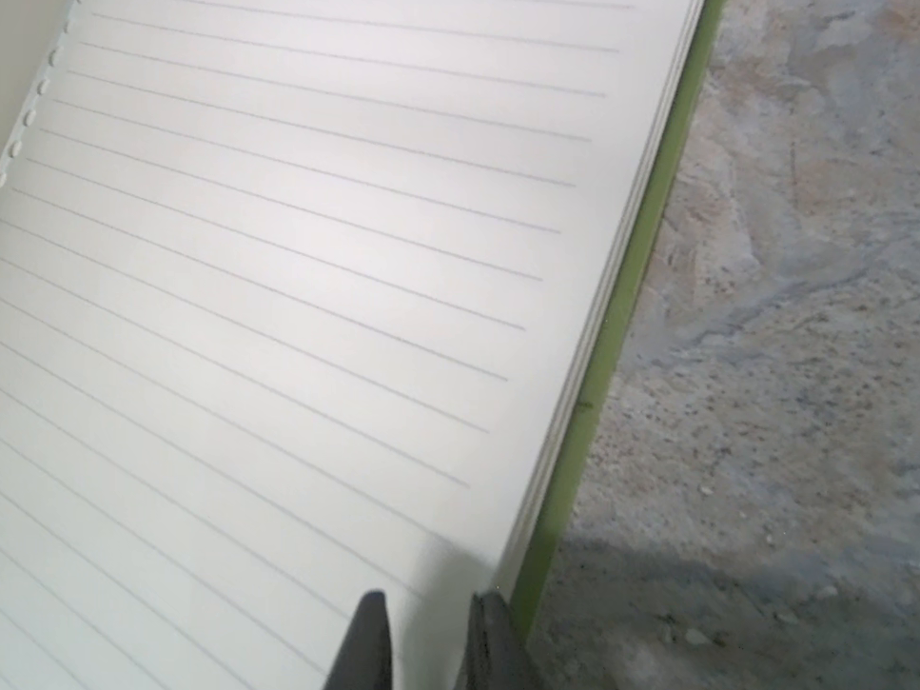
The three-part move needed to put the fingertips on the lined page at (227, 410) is 4.0 cm left, 0.4 cm up and 4.3 cm forward.
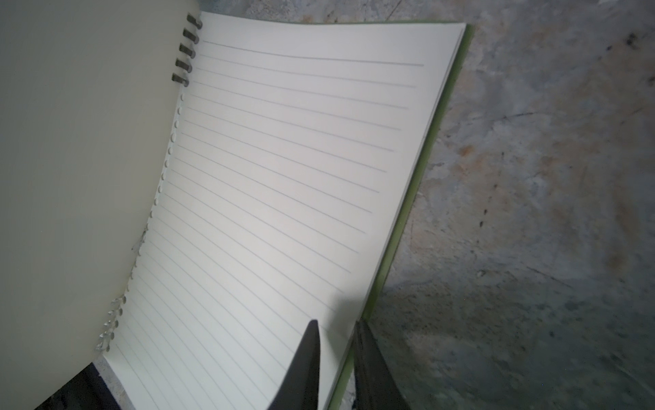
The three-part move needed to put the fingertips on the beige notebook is 5.1 cm left, 2.8 cm up and 6.0 cm forward.
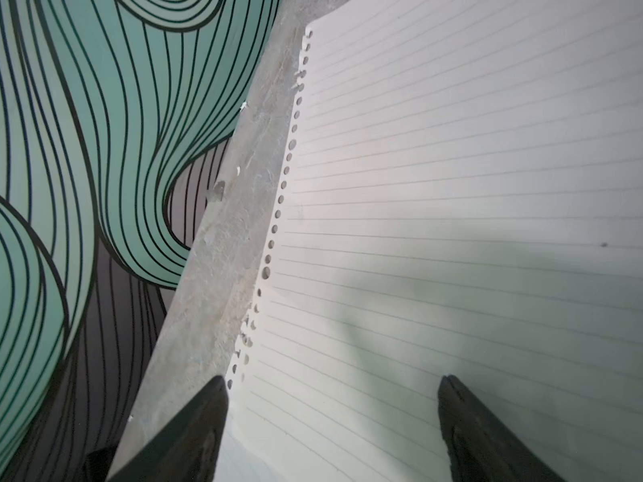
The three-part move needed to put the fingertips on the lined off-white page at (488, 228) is 5.9 cm right, 4.5 cm up and 3.1 cm forward.
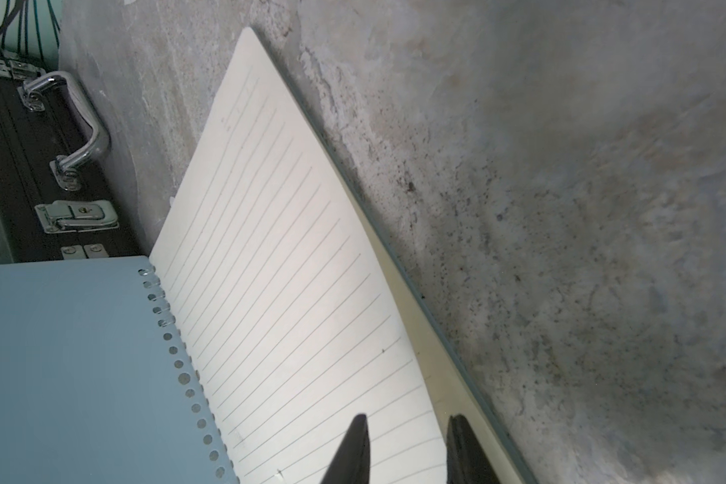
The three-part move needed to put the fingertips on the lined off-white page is 7.2 cm left, 0.5 cm up and 8.7 cm forward.
